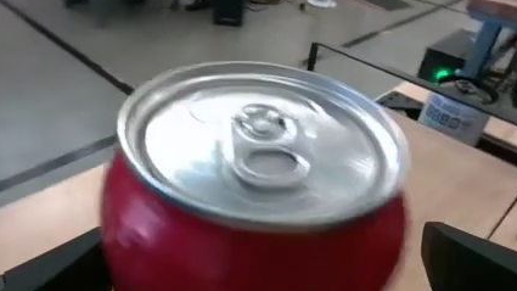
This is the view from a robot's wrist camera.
- finger alignment to the can at 259,197: Left: 0.5 cm, up: 2.9 cm
